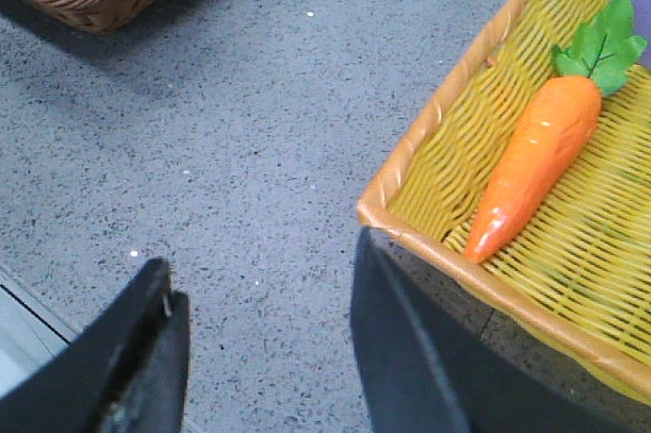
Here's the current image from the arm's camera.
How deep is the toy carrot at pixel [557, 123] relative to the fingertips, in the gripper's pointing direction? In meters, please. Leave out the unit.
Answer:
0.228
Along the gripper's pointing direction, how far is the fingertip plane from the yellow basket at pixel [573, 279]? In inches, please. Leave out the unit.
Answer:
6.9
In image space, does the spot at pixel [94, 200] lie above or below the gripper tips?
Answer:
Above.
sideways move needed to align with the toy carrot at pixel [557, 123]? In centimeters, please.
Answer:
16.7 to the right
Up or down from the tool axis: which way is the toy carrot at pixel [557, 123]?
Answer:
down
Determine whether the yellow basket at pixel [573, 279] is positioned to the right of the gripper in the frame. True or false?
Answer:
True.
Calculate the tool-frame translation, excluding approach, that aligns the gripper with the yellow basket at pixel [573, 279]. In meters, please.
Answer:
0.163 to the right, then 0.113 down
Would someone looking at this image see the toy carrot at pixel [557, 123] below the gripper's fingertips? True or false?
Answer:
False.
